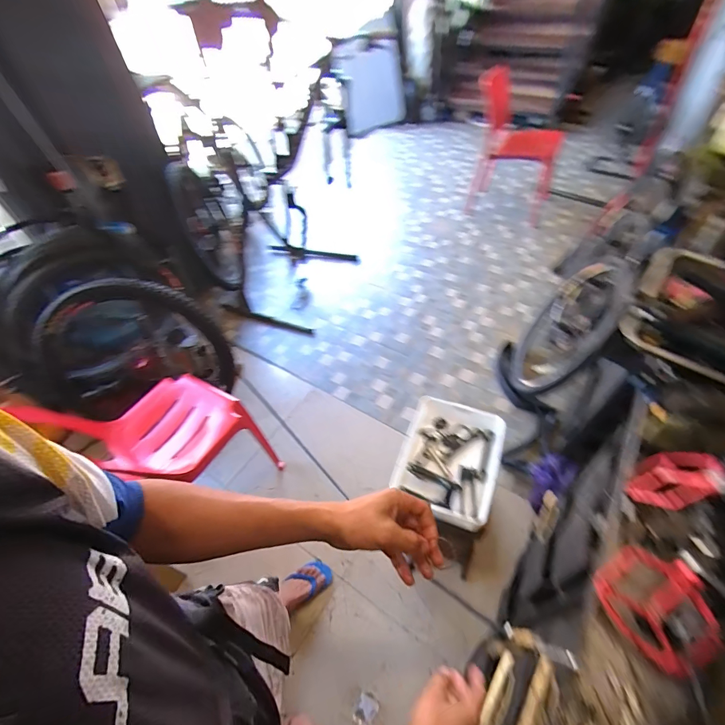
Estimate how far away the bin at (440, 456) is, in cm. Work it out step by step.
Edge pixels: (473, 407), (438, 521)
Physical size ≈ 34.1 cm
Size in pixels = √((473 - 438)² + (521 - 407)²) = 119 px
Focal length ≈ 370 px
Depth = focal length · physical size / size in pixels = 370 · 34.1 / 119 = 106.0 cm
